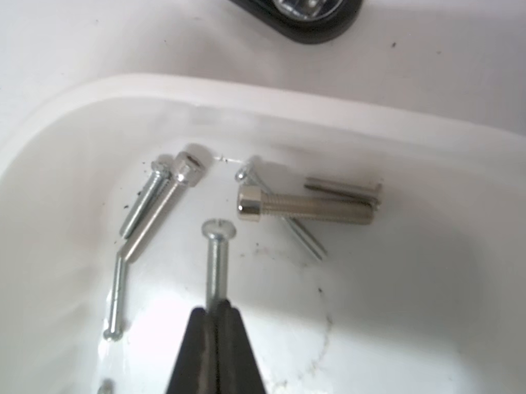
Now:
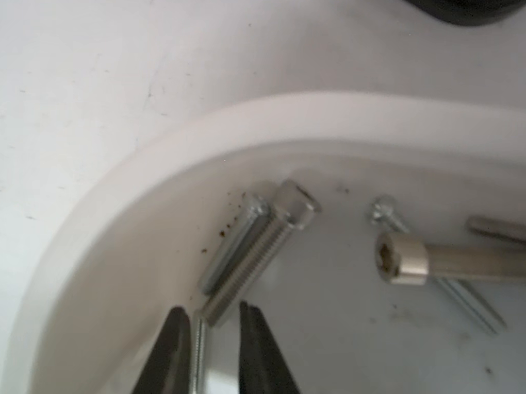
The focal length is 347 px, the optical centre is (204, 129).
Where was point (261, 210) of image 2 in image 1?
[161, 173]
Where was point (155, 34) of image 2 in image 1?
[98, 46]
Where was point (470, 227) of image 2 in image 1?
[304, 184]
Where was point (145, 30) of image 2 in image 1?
[91, 43]
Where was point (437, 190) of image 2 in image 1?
[287, 159]
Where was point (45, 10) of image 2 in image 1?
[19, 27]
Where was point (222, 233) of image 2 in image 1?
[139, 193]
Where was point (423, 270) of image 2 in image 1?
[269, 213]
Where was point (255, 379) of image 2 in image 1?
on the gripper
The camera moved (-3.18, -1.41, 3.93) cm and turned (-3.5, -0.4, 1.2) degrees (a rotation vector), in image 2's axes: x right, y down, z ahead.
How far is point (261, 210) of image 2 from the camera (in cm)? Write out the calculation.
In image 1: (161, 173)
Lens distortion: small, but non-square pixels can throw off triangulation
Estimated depth ≈ 10.5 cm
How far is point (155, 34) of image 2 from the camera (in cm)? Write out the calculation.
In image 1: (98, 46)
Lens distortion: small, but non-square pixels can throw off triangulation
Estimated depth ≈ 12.0 cm
